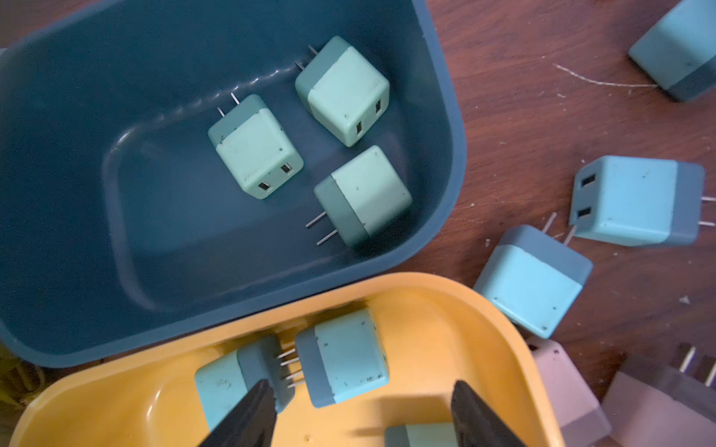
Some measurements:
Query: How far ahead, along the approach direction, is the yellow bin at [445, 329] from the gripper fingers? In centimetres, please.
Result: 5.5 centimetres
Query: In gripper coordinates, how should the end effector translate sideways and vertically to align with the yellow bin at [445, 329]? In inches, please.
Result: Right: 2.1 inches and down: 1.1 inches
